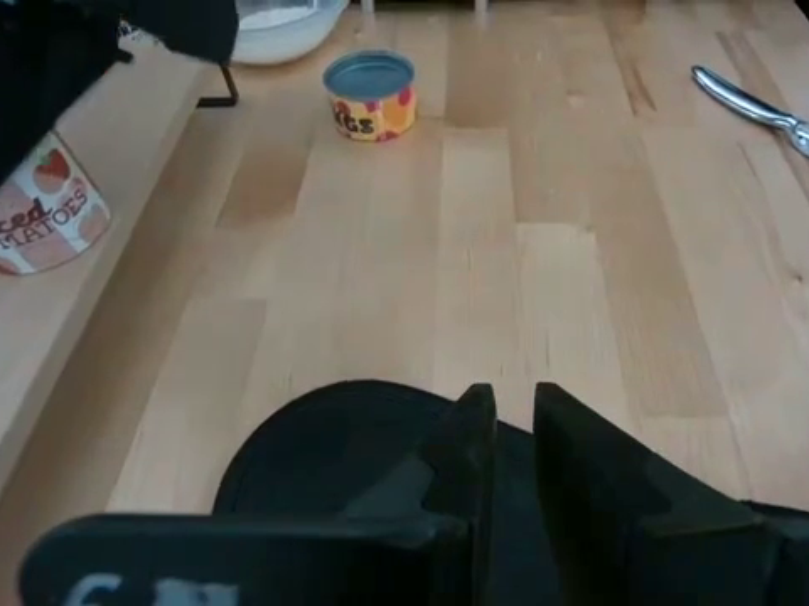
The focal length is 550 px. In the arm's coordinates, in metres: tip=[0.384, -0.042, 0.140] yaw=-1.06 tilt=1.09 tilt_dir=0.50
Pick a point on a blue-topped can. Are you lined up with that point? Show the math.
Blue-topped can: pixel (371, 96)
Where the gripper would land if lowered straight down: (486, 596)
Gap right in the image ≈ -0.069 m
Gap up in the image ≈ 0.293 m
Image right, in the arm's axes = (cos(yaw), sin(yaw)) = (cos(-1.06), sin(-1.06)) = (0.489, -0.872)
Image up, in the arm's axes = (-sin(yaw), cos(yaw)) = (0.872, 0.489)
Move = gap right × image right + gap up × image up = -0.069 × (0.489, -0.872) + 0.293 × (0.872, 0.489) = (0.222, 0.203) m
New position = tip + move = (0.384, -0.042) + (0.222, 0.203) = (0.606, 0.161) m
Length of the move = √(0.222² + 0.203²) = 0.301 m
Lined up (within 0.02 m)? 0.301 ≥ 0.02, so no
